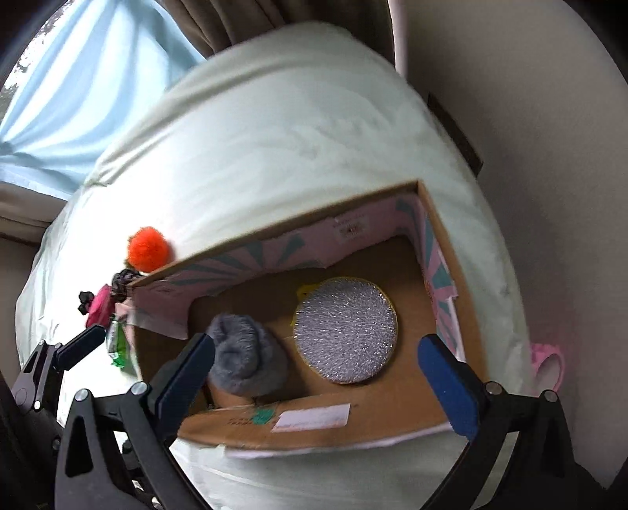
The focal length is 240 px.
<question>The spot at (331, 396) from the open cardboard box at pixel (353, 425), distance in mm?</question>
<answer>The straight-line distance between the spot at (331, 396) and the open cardboard box at pixel (353, 425) is 65 millimeters.</answer>
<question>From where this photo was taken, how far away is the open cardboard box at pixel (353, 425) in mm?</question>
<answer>The camera is separated from the open cardboard box at pixel (353, 425) by 147 millimeters.</answer>
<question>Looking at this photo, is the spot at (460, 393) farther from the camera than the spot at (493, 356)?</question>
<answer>no</answer>
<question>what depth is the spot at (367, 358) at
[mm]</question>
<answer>The spot at (367, 358) is at a depth of 207 millimeters.</answer>
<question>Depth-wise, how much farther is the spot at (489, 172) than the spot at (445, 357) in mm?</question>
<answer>Subtracting the depth of the spot at (445, 357) from that of the spot at (489, 172) gives 297 millimeters.</answer>
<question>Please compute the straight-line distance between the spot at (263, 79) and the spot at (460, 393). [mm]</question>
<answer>distance from the spot at (263, 79) to the spot at (460, 393) is roughly 503 millimeters</answer>
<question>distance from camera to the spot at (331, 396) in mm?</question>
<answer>The estimated depth of the spot at (331, 396) from the camera is 209 millimeters.</answer>
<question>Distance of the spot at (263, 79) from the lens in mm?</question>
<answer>Along the camera's viewing axis, the spot at (263, 79) is 346 millimeters out.</answer>
